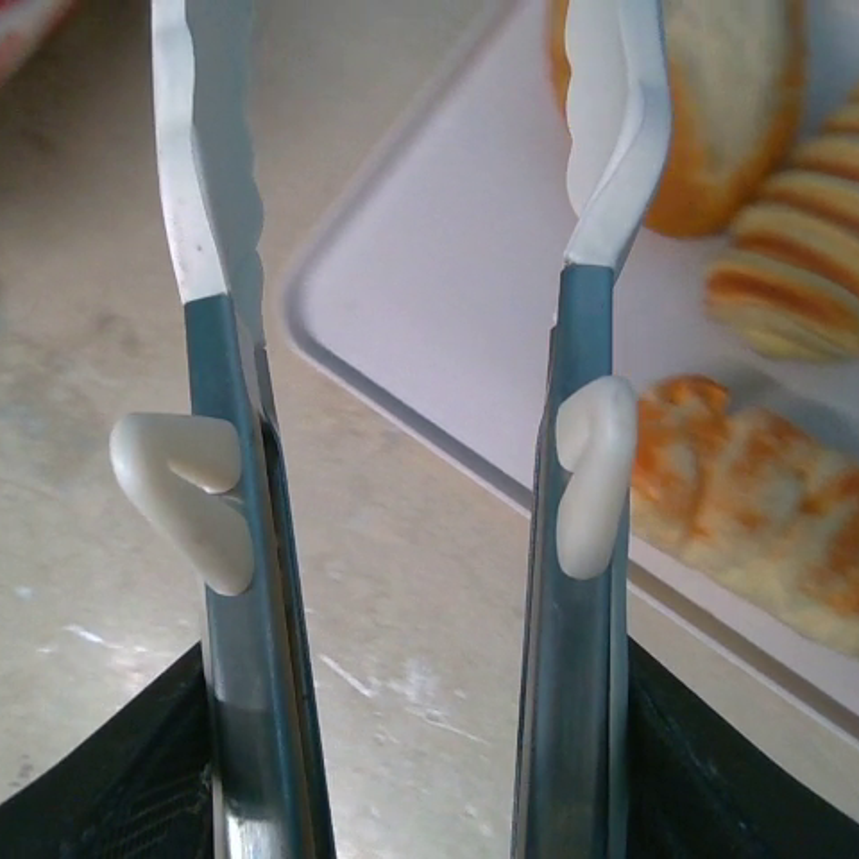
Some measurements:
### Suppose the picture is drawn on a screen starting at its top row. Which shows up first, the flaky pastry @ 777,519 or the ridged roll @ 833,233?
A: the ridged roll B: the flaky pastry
A

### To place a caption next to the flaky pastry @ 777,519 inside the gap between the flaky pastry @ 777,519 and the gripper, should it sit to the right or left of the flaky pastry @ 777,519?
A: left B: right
A

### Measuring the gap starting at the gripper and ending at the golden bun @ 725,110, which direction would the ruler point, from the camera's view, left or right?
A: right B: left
A

